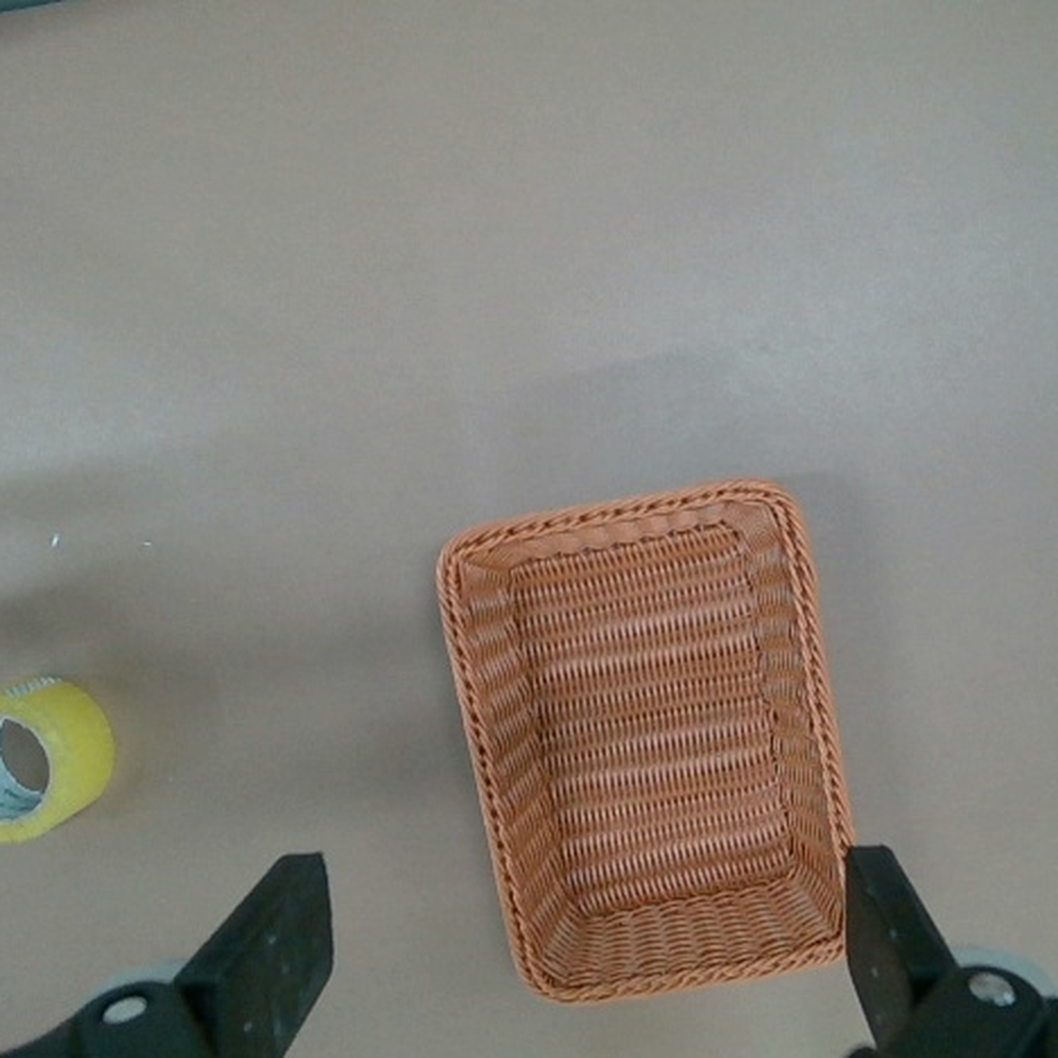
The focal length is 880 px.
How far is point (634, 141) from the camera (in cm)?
59.4
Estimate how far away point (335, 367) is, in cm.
61.9
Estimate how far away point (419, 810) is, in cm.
65.4
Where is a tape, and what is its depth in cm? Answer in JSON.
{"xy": [5, 796], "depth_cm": 63.8}
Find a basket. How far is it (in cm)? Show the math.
Location: (634, 643)
Edges: (613, 503), (694, 987)
Size in the image = sqrt((694 - 613)**2 + (987 - 503)**2) = 491 px
Actual size ~ 32.7 cm
Distance = focal length * actual size / size in the image = 880 * 32.7 / 491 = 58.6 cm
